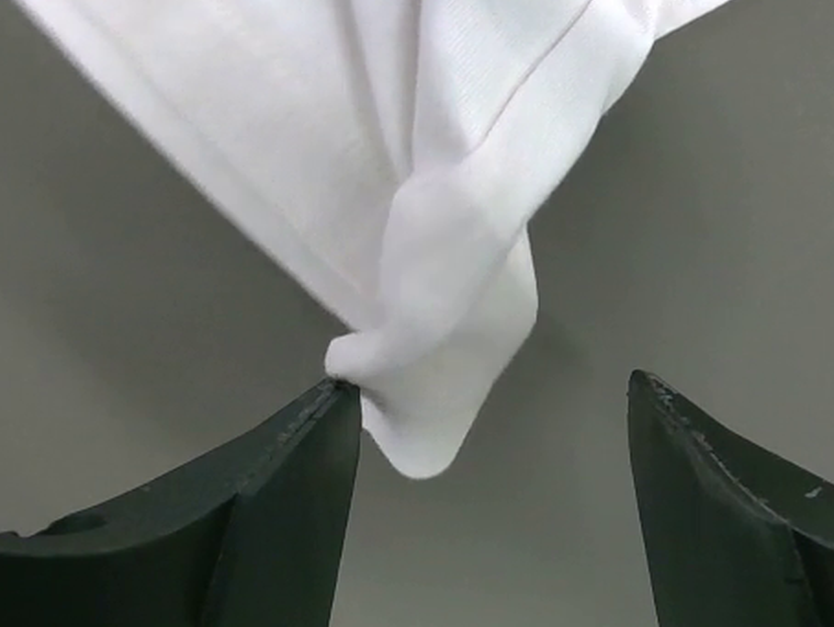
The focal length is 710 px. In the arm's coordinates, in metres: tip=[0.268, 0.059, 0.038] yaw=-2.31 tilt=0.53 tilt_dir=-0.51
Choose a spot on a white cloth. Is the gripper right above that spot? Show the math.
White cloth: pixel (373, 50)
Spot straight below the gripper: (498, 370)
Error right in the picture ≈ -0.027 m
Error up in the picture ≈ 0.068 m
Picture right, in the arm's axes = (cos(yaw), sin(yaw)) = (cos(-2.31), sin(-2.31)) = (-0.674, -0.739)
Picture up, in the arm's axes = (-sin(yaw), cos(yaw)) = (0.739, -0.674)
Move = error right × picture right + error up × picture up = -0.027 × (-0.674, -0.739) + 0.068 × (0.739, -0.674) = (0.068, -0.026) m
Target = tip + move = (0.268, 0.059) + (0.068, -0.026) = (0.336, 0.033) m
Distance to move = √(0.068² + (-0.026)²) = 0.073 m
Lined up (within 0.02 m)? 0.073 ≥ 0.02, so no
